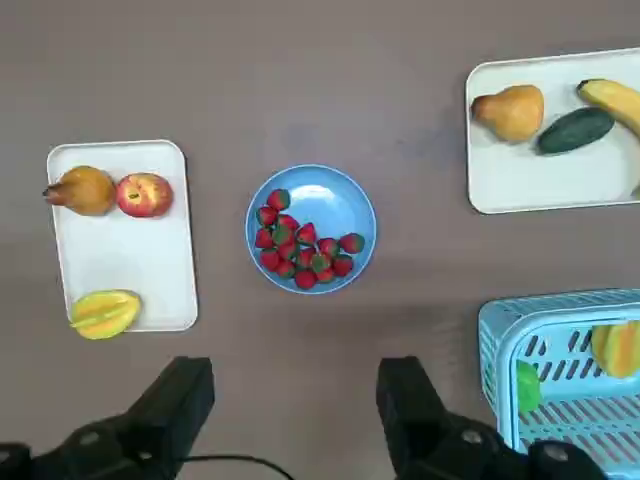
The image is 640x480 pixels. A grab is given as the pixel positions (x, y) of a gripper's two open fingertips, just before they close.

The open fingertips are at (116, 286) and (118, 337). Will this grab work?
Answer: Yes

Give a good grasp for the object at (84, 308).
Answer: [[106, 284], [112, 339]]

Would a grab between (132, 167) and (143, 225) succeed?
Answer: Yes

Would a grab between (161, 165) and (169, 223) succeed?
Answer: No

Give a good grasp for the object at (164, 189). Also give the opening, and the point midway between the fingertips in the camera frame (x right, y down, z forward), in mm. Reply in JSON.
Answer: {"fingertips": [[143, 166], [149, 224]], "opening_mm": 87, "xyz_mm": [-269, -74, 587]}

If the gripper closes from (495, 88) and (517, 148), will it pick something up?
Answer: Yes

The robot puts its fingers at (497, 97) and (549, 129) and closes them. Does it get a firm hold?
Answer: No

